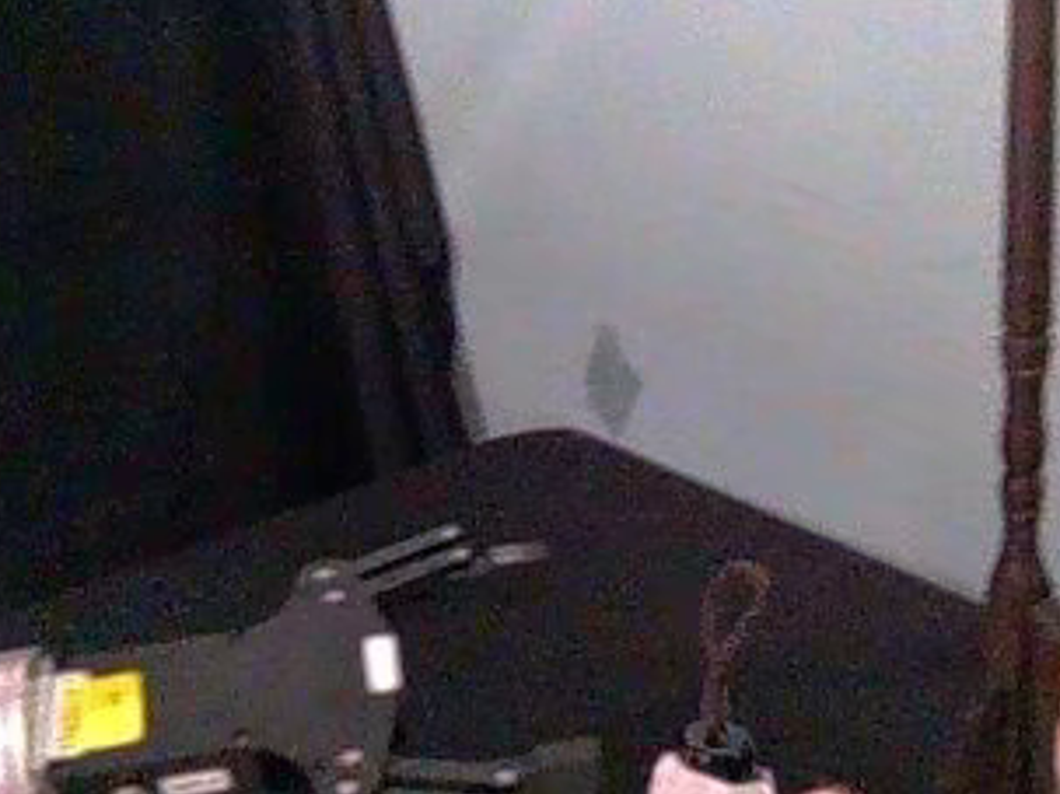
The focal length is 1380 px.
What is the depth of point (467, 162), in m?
0.920
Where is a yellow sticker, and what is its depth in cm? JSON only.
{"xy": [96, 704], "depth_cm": 38.3}
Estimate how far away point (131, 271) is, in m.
0.921
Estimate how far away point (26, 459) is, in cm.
91.4
